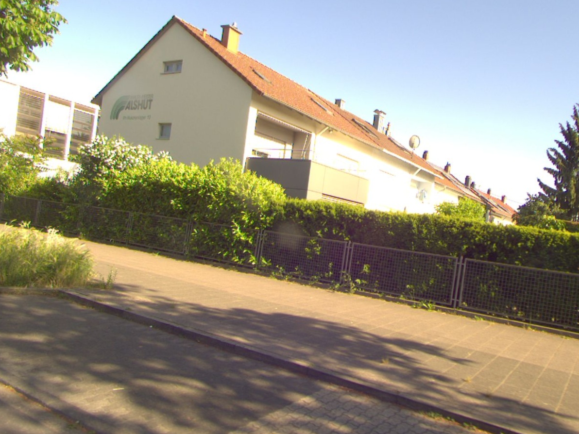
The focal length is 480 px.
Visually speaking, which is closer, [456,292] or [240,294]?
[240,294]

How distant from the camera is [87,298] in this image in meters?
7.16

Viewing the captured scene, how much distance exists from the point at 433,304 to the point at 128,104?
1879cm

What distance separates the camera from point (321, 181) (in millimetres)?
17448

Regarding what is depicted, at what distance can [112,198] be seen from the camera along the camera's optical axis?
15.5 metres

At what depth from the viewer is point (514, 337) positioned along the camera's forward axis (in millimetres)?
7335

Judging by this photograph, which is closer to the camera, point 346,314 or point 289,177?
point 346,314

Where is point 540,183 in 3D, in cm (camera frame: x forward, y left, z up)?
(4632, -2544, 333)

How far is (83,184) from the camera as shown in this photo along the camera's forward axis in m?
16.3

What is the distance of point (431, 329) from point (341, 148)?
680 inches

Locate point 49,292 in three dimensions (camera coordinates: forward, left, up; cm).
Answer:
(750, 351, -108)

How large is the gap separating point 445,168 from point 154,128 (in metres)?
35.6

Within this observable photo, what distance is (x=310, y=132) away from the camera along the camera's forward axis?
71.8 ft

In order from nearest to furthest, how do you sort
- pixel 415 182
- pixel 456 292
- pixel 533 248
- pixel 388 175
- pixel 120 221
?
1. pixel 533 248
2. pixel 456 292
3. pixel 120 221
4. pixel 388 175
5. pixel 415 182

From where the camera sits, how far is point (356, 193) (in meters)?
19.3

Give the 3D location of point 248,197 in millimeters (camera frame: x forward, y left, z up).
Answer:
(12234, 987, 455)

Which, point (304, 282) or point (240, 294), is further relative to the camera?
point (304, 282)

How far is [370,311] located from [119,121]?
19.1m

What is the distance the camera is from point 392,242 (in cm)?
993

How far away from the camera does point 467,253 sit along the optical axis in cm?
898

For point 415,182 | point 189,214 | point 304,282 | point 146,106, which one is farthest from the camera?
point 415,182

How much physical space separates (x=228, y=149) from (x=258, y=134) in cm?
202

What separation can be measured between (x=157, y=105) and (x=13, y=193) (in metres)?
6.67
